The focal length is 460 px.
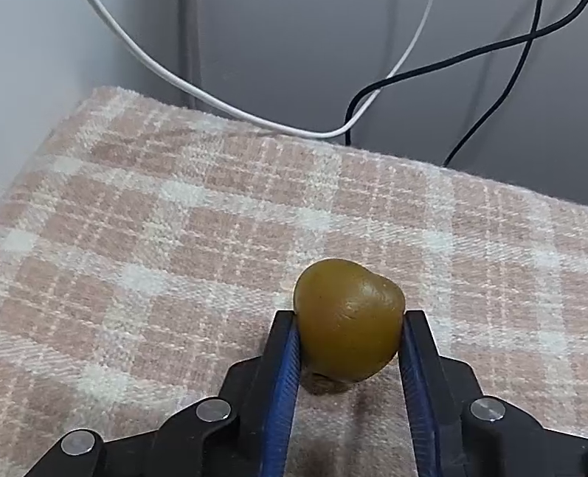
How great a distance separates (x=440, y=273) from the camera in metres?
0.160

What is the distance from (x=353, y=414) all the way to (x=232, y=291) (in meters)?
0.055

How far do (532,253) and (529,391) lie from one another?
0.062 meters

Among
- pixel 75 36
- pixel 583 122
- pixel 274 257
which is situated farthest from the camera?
pixel 583 122

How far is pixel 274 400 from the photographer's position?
0.086 m

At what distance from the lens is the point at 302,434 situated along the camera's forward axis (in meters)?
0.122

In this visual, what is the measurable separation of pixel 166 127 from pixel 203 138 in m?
0.018

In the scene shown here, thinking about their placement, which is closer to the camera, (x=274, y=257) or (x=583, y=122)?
(x=274, y=257)

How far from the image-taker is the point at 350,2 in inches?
11.04

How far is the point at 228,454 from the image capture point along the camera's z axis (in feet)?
0.247

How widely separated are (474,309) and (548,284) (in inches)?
1.53

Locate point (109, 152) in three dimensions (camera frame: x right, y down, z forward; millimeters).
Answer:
(-77, -34, 175)

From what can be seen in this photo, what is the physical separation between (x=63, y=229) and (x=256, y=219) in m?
0.073

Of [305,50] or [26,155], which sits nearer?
[26,155]

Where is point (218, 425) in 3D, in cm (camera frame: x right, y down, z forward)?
(-1.5, 3.4, 7.8)

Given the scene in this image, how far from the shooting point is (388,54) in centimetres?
30.8

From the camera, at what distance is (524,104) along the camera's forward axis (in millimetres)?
314

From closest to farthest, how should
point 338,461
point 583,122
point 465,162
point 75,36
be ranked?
point 338,461 < point 75,36 < point 583,122 < point 465,162

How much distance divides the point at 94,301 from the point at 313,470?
8.6 cm

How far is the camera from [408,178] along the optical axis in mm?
186

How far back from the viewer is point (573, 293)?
0.158 m

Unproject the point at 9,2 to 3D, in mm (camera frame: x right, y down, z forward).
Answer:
(-110, -84, 127)

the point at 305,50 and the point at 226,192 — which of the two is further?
the point at 305,50
